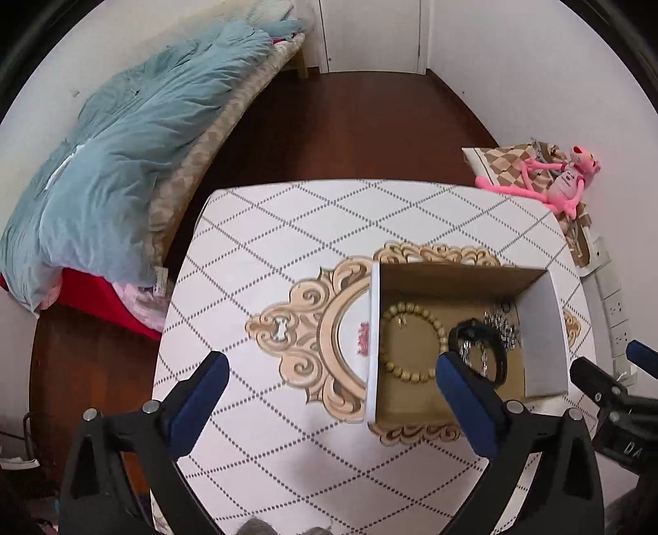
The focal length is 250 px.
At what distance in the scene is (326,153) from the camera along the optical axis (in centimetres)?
106.2

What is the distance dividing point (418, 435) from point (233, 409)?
0.180m

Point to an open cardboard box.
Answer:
(547,329)

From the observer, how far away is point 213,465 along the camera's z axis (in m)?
0.186

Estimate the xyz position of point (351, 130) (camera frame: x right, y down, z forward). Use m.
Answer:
(0.108, -0.772, 1.148)

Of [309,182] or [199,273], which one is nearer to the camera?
[199,273]

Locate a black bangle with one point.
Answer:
[477, 350]

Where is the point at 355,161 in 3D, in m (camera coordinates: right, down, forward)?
(0.110, -0.519, 1.022)

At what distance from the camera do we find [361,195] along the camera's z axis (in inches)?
12.69

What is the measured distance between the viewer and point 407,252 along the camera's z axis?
10.92 inches

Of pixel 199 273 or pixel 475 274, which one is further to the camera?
pixel 199 273

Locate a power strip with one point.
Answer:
(613, 305)

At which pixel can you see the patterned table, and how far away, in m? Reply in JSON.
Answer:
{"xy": [288, 231], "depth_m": 0.305}

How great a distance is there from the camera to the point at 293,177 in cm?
100.4

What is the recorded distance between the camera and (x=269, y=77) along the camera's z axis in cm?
77.9

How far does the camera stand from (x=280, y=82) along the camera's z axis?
1.648 meters

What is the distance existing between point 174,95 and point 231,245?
45.7 centimetres

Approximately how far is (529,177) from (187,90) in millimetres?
1039

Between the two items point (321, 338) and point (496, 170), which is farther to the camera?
point (496, 170)

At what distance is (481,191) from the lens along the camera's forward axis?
31.4 cm

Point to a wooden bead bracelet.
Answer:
(411, 342)

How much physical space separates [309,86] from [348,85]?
303 mm

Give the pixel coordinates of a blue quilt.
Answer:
[115, 165]
